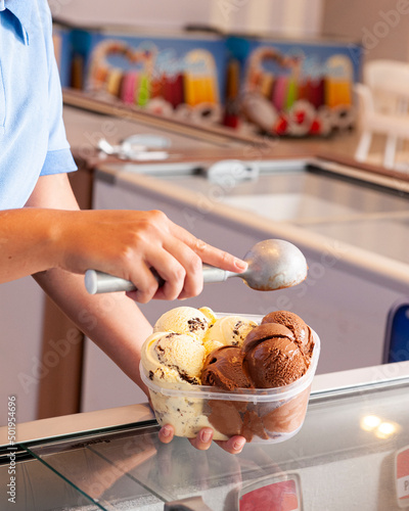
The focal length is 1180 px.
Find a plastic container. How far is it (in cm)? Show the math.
Pixel: (234, 407)
Endpoints: (154, 409), (306, 405)
Span in the image = √((306 - 154)² + (409 - 405)²) = 152 px
True span ≈ 13.2 cm
Distance from the camera = focal length · true span / span in the image = 1180 · 13.2 / 152 = 102.5 cm
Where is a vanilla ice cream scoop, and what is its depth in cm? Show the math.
Pixel: (173, 358)
Endpoints: (142, 350), (201, 366)
Span in the image = √((201 - 142)² + (366 - 350)²) = 61 px
True span ≈ 5.5 cm
Distance from the camera = focal length · true span / span in the image = 1180 · 5.5 / 61 = 106.4 cm
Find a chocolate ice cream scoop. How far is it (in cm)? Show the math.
Pixel: (275, 363)
Endpoints: (244, 368), (305, 359)
Span in the image = √((305 - 244)² + (368 - 359)²) = 62 px
True span ≈ 5.3 cm
Distance from the camera = focal length · true span / span in the image = 1180 · 5.3 / 62 = 100.9 cm
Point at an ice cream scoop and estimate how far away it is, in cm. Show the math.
Pixel: (257, 276)
Endpoints: (85, 284), (306, 262)
Span in the image = √((306 - 85)² + (284 - 262)²) = 222 px
True span ≈ 19.5 cm
Distance from the camera = focal length · true span / span in the image = 1180 · 19.5 / 222 = 103.6 cm
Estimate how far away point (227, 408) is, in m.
1.017
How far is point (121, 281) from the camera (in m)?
0.935
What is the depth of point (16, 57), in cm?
122.7
